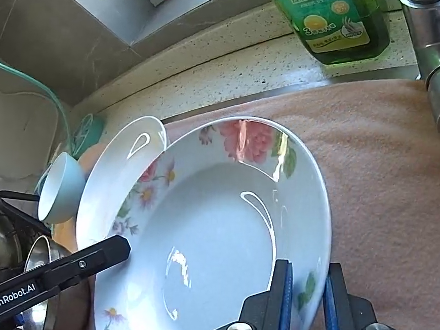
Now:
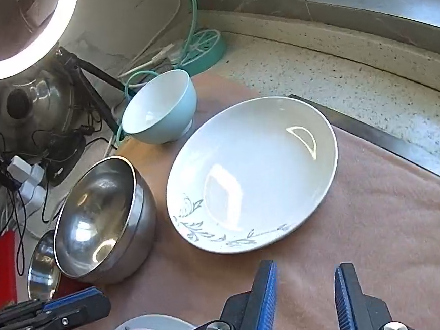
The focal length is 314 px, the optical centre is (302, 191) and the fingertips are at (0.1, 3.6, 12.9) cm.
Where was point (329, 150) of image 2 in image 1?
[161, 136]
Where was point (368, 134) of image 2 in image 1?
[203, 110]
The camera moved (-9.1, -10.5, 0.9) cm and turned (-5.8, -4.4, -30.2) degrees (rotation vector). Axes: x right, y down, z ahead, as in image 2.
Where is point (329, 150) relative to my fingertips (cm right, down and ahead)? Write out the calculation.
Match in image 1: (161, 136)
Lens distortion: too large to triangulate
Estimated depth ≈ 28.5 cm
Right of the camera = (x - centre x) · depth / focal length = (329 - 302) · 28.5 / 314 = 2.5 cm
Down from the camera = (y - centre y) · depth / focal length = (150 - 191) · 28.5 / 314 = -3.7 cm
Offset = (right, down, depth) - fingertips = (2.5, -3.7, 28.5) - (0.1, 3.6, 12.9) = (2.4, -7.3, 15.6) cm
Between the fingers? no
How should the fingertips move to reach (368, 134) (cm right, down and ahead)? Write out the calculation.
Match in image 1: (203, 110)
Lens distortion: small
Corrected for the turn = (203, 110) rotated by (5.8, 4.4, 30.2) degrees = (288, 44)
Disparity in y = 44 - 134 = -90 px
Pixels from centre = 44 - 191 = -147 px
Depth = (focal length · move down - pixels from centre · move ahead) / disparity = (314 · (-10.5) - (-147) · 0.9) / (-90) = (-3297 - (-132.3)) / (-90) = -3164.7 / (-90) = 35.2 cm
Right of the camera ≈ 7.6 cm
Down from the camera ≈ -6.6 cm
Offset = (right, down, depth) - fingertips = (7.6, -6.6, 35.2) - (0.1, 3.6, 12.9) = (7.5, -10.2, 22.3) cm
Between the fingers? no
